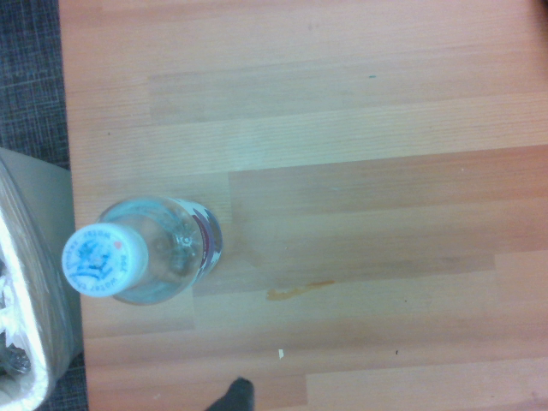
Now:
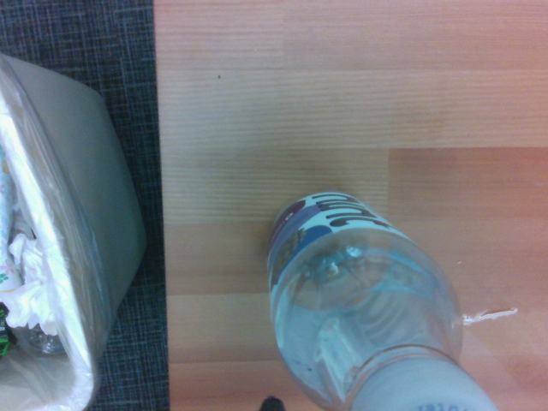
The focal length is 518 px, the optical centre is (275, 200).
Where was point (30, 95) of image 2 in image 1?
[11, 171]
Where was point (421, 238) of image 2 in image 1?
[257, 233]
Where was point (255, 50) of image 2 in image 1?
[131, 115]
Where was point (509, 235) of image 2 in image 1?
[319, 227]
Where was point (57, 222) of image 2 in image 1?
[22, 256]
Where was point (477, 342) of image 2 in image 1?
[308, 308]
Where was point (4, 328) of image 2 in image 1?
out of view
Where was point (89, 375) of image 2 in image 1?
[44, 373]
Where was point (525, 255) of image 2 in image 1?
[333, 240]
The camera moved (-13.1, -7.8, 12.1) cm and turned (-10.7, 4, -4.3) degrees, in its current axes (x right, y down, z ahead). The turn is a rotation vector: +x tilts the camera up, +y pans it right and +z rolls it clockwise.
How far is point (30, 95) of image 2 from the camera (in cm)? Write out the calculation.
In image 1: (11, 171)
Lens distortion: small
Corrected for the turn = (11, 171) rotated by (10.7, -4, 4.3) degrees = (-39, 46)
Parallax in x = -39 − 30 = -69 px
Pixels from centre = -39 − 275 = -314 px
Depth = (focal length × move right − pixels from centre × move ahead) / parallax = (518 × (-13.1) − (-314) × 12.1) / (-69) = (-6785.8 − (-3799.4)) / (-69) = -2986.4 / (-69) = 43.3 cm
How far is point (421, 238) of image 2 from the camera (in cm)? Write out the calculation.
In image 1: (257, 233)
Lens distortion: small
Corrected for the turn = (257, 233) rotated by (10.7, -4, 4.3) degrees = (222, 133)
Parallax in x = 222 − 421 = -199 px
Pixels from centre = 222 − 275 = -53 px
Depth = (focal length × move right − pixels from centre × move ahead) / parallax = (518 × (-13.1) − (-53) × 12.1) / (-199) = (-6785.8 − (-641.3)) / (-199) = -6144.5 / (-199) = 30.9 cm
